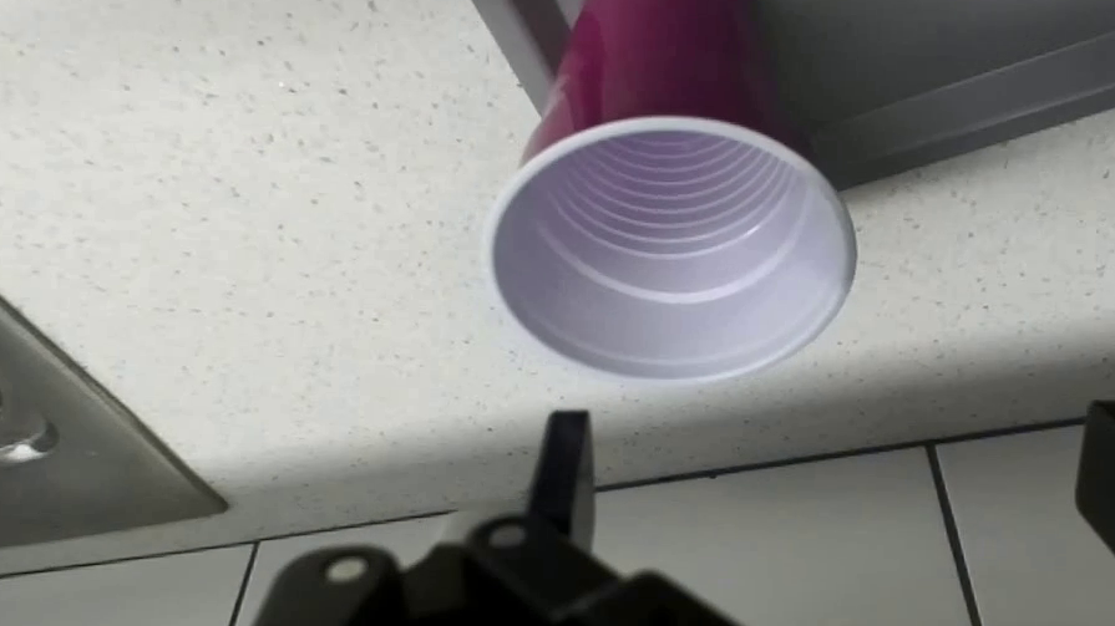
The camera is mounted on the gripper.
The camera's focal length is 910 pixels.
> Splitting the photo down the middle, which half would be safe to throw away if the part of the gray tray at column 976, row 21 is needed, right or left?
left
> Pushing it away from the image centre, which direction does the gray tray at column 976, row 21 go: left or right?
right
